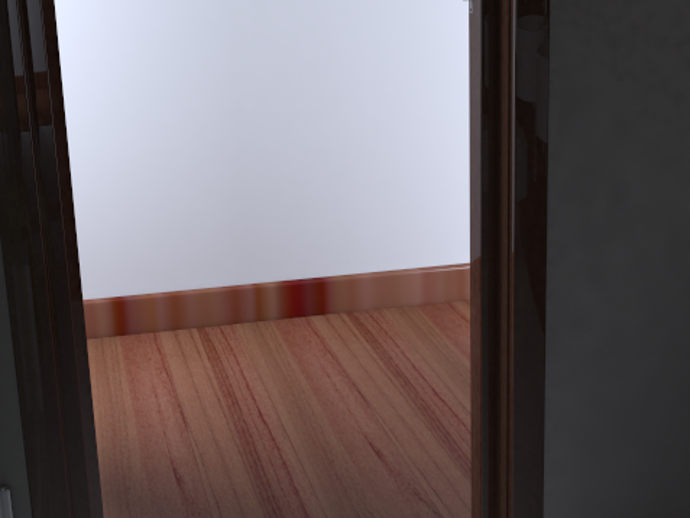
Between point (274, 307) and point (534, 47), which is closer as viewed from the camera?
point (534, 47)

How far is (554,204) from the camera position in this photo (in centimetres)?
212

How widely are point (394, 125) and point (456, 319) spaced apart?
0.58 metres

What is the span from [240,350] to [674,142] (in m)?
1.64

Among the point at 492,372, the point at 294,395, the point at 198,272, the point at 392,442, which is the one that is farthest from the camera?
the point at 198,272

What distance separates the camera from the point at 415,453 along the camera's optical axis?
280cm

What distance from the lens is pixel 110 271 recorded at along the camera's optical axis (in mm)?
3604

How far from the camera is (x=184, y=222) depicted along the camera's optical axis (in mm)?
3616

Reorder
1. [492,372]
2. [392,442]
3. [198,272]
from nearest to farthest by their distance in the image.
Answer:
[492,372]
[392,442]
[198,272]

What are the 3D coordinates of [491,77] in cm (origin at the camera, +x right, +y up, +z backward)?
(24, 30, -212)

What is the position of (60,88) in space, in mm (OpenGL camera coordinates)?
(-450, 269, -2068)

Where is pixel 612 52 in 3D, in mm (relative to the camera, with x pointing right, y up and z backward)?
(437, 336, -2076)

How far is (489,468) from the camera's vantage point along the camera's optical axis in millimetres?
2309

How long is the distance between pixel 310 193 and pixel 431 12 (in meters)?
0.62

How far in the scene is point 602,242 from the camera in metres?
2.16

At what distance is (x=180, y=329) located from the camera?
367 cm

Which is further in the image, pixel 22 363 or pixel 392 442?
pixel 392 442

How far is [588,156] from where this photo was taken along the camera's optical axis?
211 centimetres

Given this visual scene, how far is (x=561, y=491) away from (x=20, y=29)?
1196mm

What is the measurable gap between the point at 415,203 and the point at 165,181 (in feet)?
2.38

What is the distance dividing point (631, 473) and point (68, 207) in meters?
1.09

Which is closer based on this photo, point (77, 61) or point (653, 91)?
point (653, 91)

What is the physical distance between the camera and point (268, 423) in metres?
3.00
